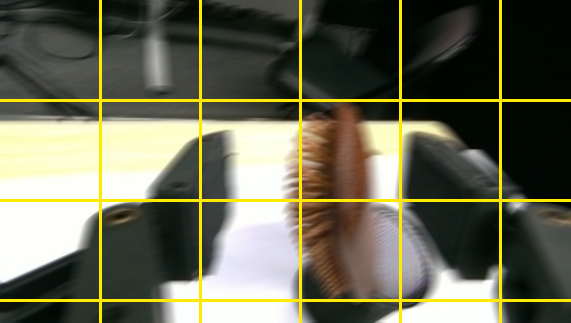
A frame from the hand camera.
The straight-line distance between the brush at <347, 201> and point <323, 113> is 0.86m.
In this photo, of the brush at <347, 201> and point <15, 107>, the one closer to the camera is the brush at <347, 201>.
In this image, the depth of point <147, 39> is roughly 1.56m.
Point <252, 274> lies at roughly 0.32m from the camera.
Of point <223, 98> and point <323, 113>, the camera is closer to point <323, 113>.
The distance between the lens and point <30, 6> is 1.43m.
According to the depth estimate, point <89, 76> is 1.36m from the camera.
